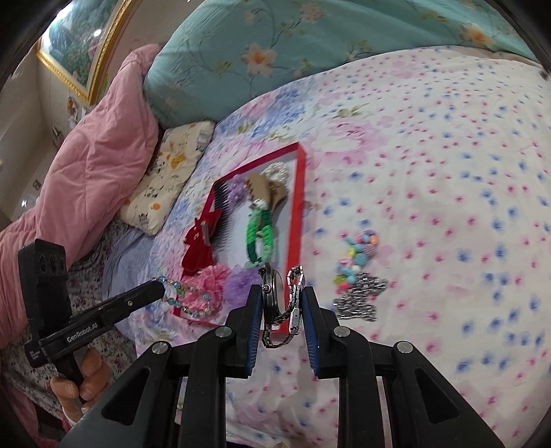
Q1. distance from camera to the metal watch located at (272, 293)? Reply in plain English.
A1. The metal watch located at (272, 293) has a depth from the camera of 4.7 inches.

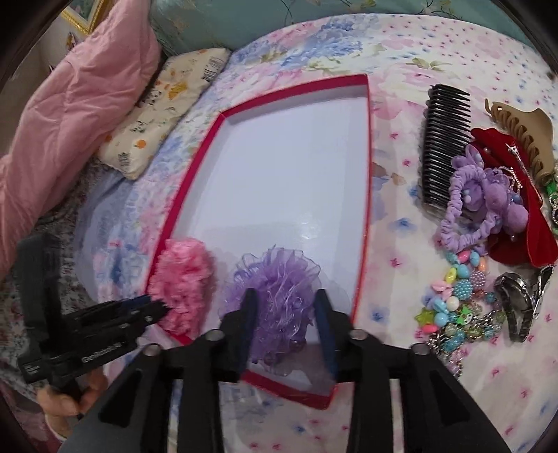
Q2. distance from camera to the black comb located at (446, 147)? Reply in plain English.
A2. The black comb located at (446, 147) has a depth from the camera of 4.8 inches.

